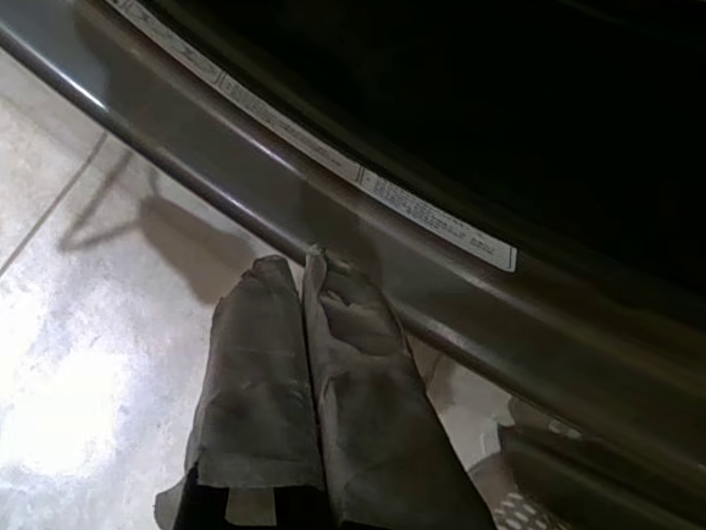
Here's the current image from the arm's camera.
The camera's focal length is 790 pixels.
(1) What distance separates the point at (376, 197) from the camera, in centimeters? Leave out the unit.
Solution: 32.2
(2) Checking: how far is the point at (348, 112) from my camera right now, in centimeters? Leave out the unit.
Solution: 25.7
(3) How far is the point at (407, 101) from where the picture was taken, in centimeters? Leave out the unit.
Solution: 26.1
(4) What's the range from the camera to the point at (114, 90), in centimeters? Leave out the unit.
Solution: 31.2
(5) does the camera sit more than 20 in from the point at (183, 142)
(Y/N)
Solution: N.
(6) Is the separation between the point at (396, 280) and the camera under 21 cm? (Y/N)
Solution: N.
